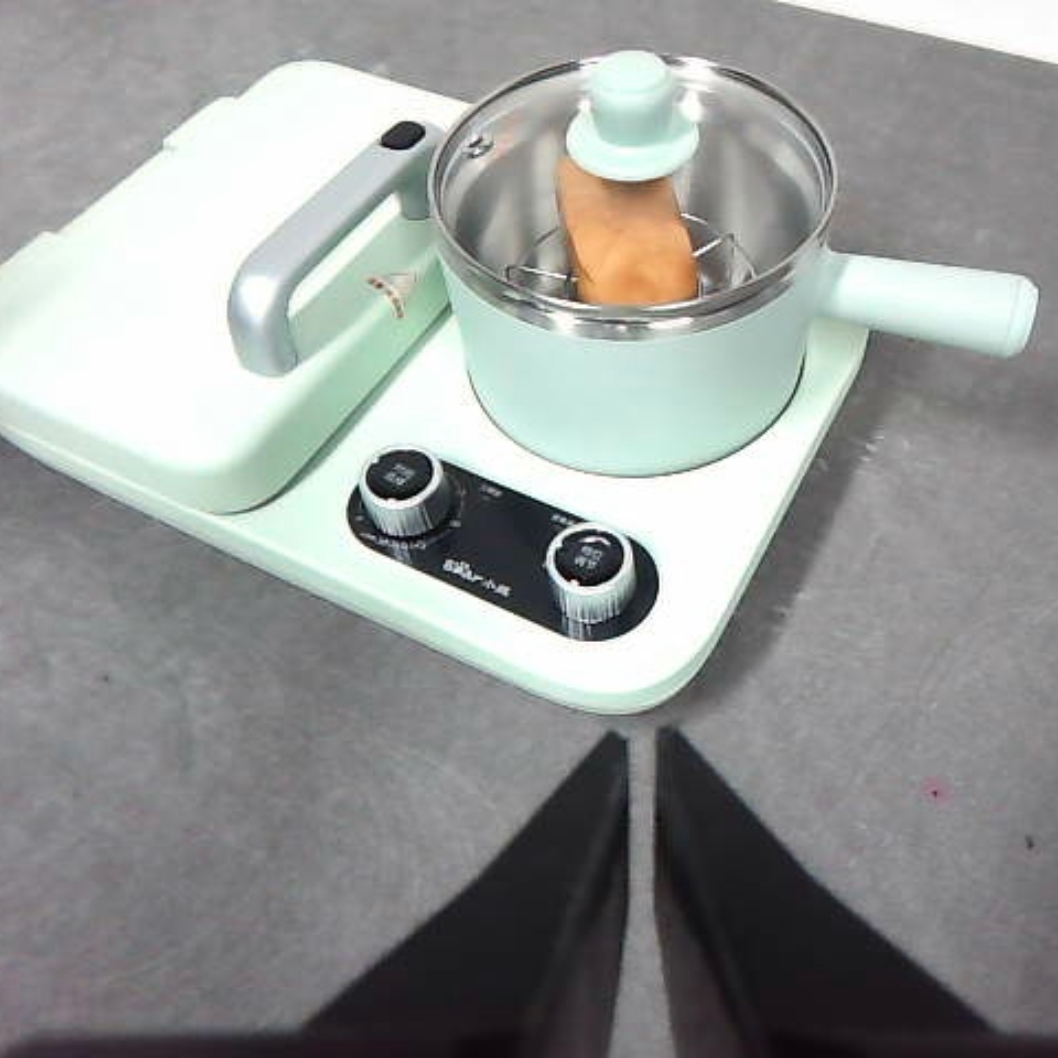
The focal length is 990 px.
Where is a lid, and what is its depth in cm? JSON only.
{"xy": [633, 166], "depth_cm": 36.2}
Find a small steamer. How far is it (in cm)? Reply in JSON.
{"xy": [655, 375], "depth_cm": 36.2}
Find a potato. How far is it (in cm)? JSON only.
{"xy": [624, 236], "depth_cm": 38.1}
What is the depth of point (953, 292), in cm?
38.3
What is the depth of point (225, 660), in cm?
42.9
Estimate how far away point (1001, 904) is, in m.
0.366
